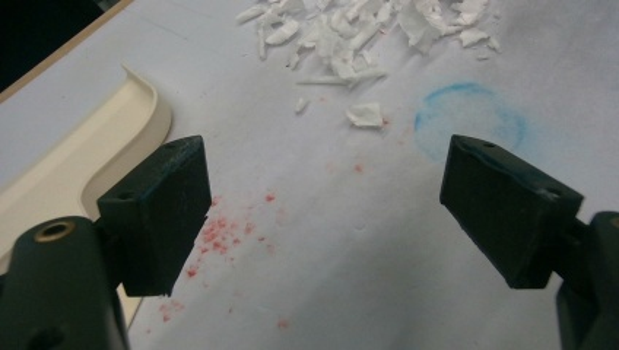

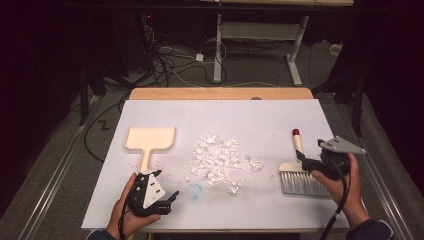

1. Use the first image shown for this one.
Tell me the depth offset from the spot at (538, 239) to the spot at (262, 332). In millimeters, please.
55
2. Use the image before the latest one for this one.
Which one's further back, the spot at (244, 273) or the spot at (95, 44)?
spot at (95, 44)
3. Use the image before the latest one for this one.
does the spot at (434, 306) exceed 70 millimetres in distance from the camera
Yep.
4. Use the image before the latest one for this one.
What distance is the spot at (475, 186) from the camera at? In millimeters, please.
89
